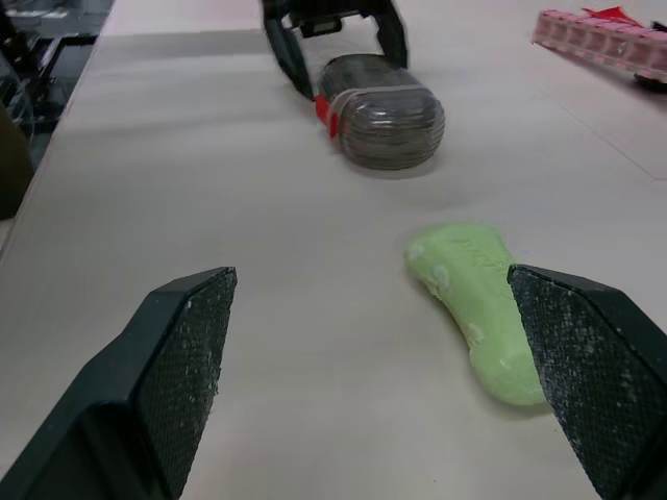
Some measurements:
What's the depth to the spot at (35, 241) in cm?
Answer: Around 19.4 centimetres
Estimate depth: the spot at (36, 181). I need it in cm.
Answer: Around 22.7 centimetres
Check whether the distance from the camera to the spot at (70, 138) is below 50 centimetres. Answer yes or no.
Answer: Yes
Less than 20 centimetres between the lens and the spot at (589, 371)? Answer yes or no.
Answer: Yes
